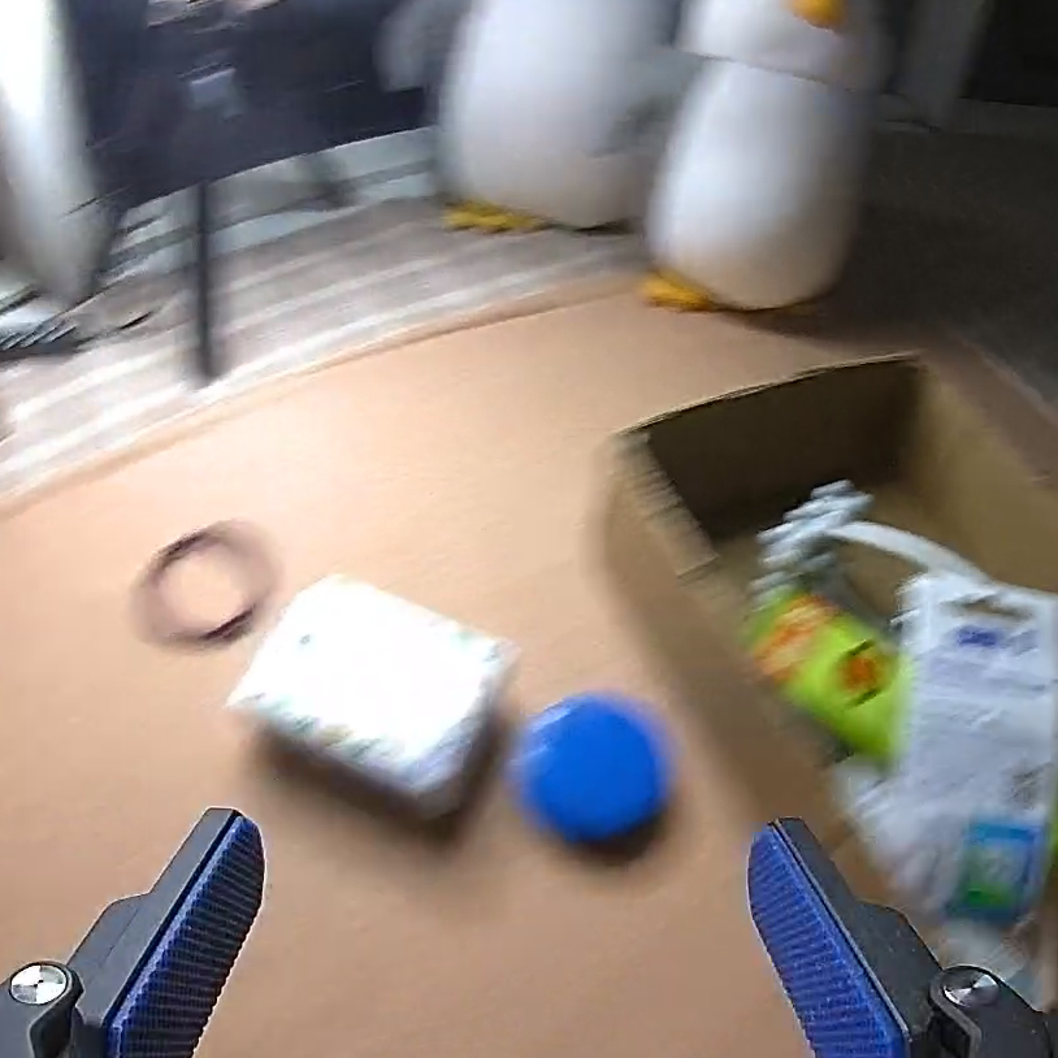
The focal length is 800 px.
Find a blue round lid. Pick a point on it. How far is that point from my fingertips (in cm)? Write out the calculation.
Where the fingertips would meet: at (503, 817), depth ~ 13.1 cm
Blue round lid: at (590, 767), depth ~ 25.3 cm
Forward = object depth - fingertip depth = 25.3 - 13.1 = 12.2 cm
Right of the fingertips ~ 2.8 cm
Down from the fingertips ~ 1.6 cm
Total distance = sqrt(forward**2 + right**2 + down**2) = sqrt(12.2**2 + 2.8**2 + 1.6**2) = 12.6 cm
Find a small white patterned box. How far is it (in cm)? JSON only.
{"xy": [373, 696], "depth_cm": 24.7}
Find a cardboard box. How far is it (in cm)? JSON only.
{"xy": [880, 429], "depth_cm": 33.9}
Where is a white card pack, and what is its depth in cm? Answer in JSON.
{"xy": [984, 735], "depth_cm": 21.4}
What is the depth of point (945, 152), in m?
0.665
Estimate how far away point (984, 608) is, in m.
0.228
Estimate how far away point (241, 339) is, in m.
0.391
